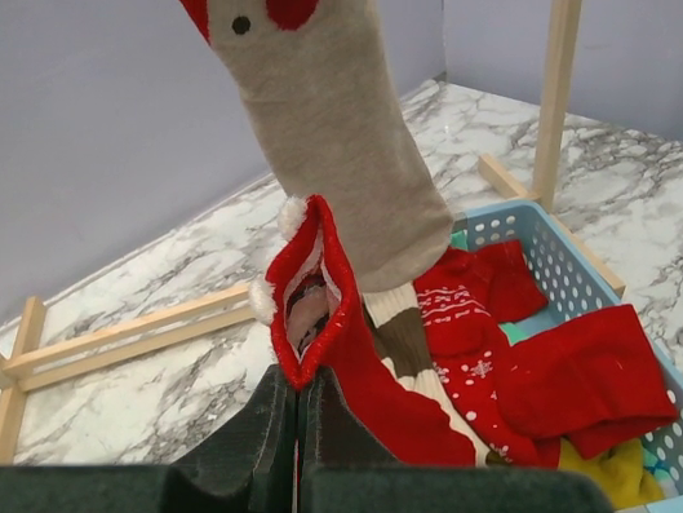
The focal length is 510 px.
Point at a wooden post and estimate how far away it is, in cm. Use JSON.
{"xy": [562, 34], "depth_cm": 41.9}
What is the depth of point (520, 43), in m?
0.76
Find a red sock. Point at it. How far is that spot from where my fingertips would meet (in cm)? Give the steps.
Where the fingertips would meet: at (304, 376), depth ≈ 14.9 cm
Red sock: at (585, 383), depth ≈ 33.7 cm
Ahead = object depth − fingertip depth = 33.7 − 14.9 = 18.8 cm
Right of the fingertips ≈ 18.0 cm
Down from the fingertips ≈ 2.8 cm
Total distance = √(ahead² + right² + down²) = √(18.8² + 18.0² + 2.8²) = 26.2 cm
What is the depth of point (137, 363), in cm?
53.3
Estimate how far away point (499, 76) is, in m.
0.83
